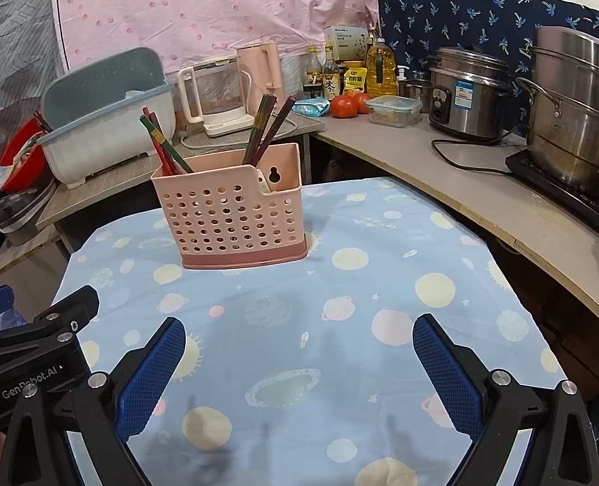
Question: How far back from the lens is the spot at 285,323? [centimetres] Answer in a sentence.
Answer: The estimated depth of the spot at 285,323 from the camera is 30.8cm.

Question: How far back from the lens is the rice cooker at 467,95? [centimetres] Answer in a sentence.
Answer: The estimated depth of the rice cooker at 467,95 from the camera is 57.3cm.

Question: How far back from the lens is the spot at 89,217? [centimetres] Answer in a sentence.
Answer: The estimated depth of the spot at 89,217 from the camera is 61.0cm.

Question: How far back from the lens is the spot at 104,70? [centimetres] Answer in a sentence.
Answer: The estimated depth of the spot at 104,70 from the camera is 56.6cm.

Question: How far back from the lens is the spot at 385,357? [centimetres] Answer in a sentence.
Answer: The estimated depth of the spot at 385,357 from the camera is 26.0cm.

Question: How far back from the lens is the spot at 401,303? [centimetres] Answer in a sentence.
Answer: The estimated depth of the spot at 401,303 from the camera is 31.2cm.

